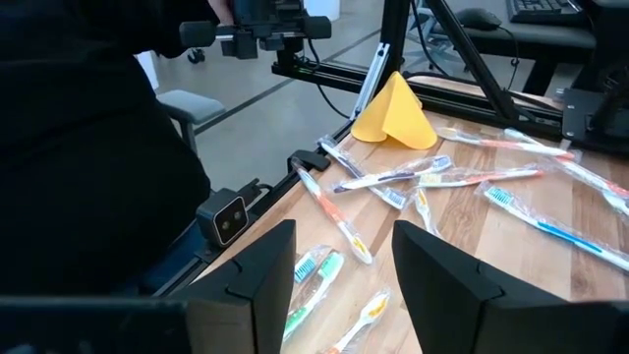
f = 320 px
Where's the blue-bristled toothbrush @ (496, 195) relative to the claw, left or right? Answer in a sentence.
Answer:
Relative to the end effector, the blue-bristled toothbrush @ (496, 195) falls on the right.
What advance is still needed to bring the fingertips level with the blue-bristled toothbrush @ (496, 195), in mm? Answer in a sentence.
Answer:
In the gripper's forward direction, the gap from the tips to the blue-bristled toothbrush @ (496, 195) measures 279 millimetres.
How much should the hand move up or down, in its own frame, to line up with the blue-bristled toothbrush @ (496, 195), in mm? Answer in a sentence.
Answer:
The TCP, moving up or down in the gripper frame to center on the blue-bristled toothbrush @ (496, 195), needs to go 108 millimetres down.
